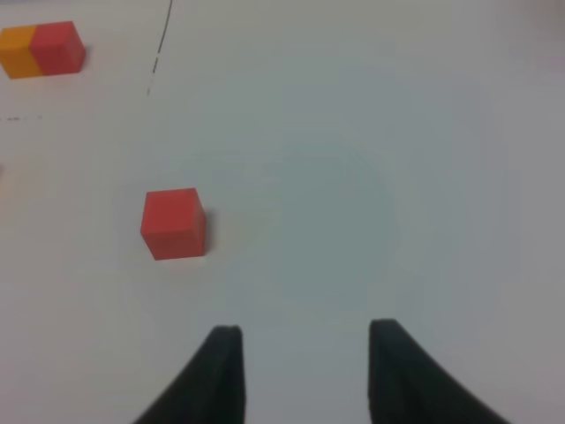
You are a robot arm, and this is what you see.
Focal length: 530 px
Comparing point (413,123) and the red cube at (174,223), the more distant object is point (413,123).
